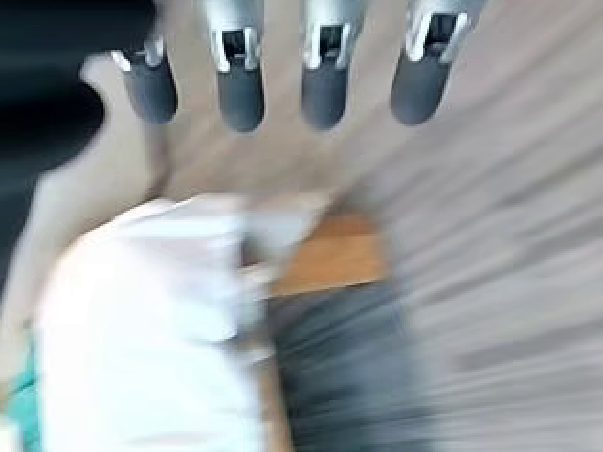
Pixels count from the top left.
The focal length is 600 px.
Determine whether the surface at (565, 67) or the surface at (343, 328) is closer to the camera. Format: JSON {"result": "surface at (565, 67)"}
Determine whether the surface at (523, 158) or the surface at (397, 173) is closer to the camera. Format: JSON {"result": "surface at (523, 158)"}
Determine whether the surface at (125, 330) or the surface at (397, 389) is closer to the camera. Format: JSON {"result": "surface at (125, 330)"}
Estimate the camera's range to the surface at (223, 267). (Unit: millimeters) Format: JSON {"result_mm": 802}
